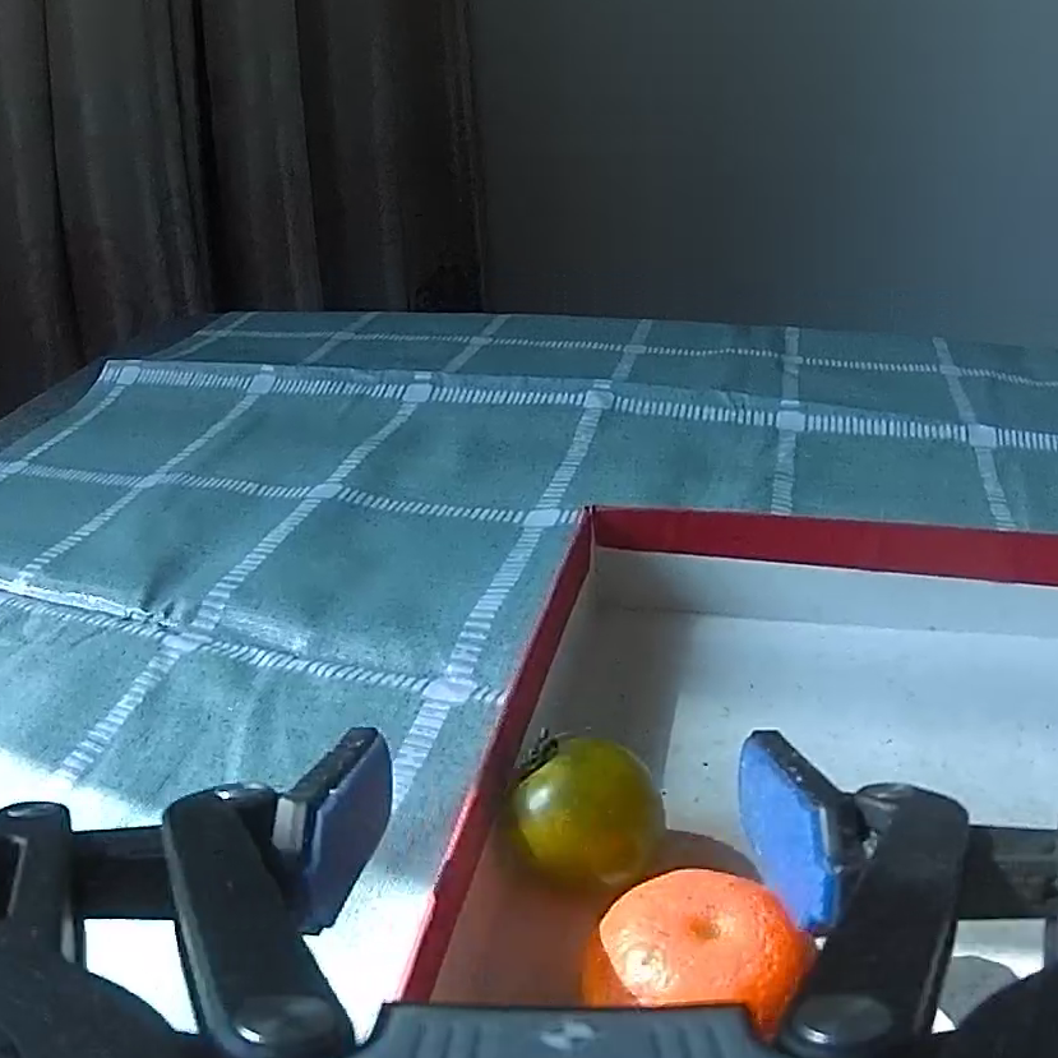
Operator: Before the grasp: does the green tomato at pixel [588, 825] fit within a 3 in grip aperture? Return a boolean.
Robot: true
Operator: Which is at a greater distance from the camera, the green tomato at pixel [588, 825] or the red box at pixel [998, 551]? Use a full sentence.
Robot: As for the green tomato at pixel [588, 825] and the red box at pixel [998, 551], the farther away is the red box.
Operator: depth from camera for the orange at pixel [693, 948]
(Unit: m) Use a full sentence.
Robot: The depth of the orange at pixel [693, 948] is 0.150 m.
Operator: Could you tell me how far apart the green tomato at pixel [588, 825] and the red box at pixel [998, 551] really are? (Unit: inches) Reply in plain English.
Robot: Straight-line distance, the green tomato at pixel [588, 825] to the red box at pixel [998, 551]: 6.3 in.
